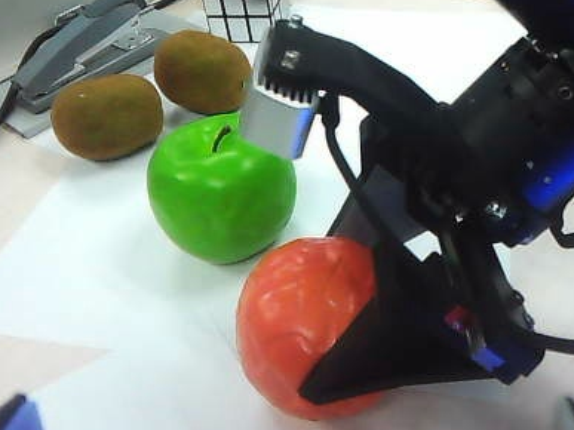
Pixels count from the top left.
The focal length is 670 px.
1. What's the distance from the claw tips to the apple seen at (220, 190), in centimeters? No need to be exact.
25
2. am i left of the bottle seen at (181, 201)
can't see any bottle
